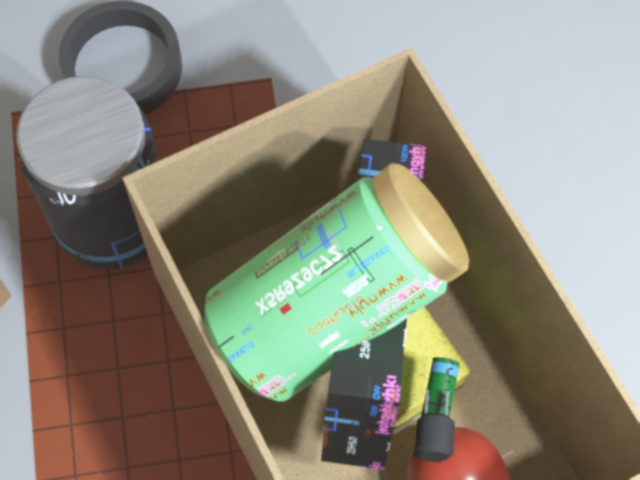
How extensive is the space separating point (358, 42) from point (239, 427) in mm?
355

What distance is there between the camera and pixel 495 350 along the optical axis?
0.88m

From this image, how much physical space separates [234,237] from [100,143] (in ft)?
0.49

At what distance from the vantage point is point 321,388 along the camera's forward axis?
87.1 centimetres

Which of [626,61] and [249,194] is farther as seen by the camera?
[626,61]

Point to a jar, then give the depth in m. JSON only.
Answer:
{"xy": [334, 283], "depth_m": 0.675}

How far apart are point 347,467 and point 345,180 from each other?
20.9 cm

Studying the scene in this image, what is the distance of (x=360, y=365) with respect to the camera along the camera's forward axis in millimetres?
692

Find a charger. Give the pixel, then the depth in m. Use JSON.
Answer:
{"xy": [435, 434], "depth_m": 0.752}

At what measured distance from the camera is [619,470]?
2.493 ft

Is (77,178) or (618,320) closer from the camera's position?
(77,178)

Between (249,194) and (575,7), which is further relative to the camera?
(575,7)

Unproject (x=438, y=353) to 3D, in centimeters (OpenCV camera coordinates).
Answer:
(8.1, 7.8, 84.5)

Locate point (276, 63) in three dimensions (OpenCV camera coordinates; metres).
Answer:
(-0.034, -0.139, 0.975)

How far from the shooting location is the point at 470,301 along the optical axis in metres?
0.90

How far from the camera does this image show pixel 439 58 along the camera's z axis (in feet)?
3.21

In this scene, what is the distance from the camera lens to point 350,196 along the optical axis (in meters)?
0.69

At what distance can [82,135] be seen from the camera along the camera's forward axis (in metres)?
0.79

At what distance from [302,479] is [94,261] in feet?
0.71
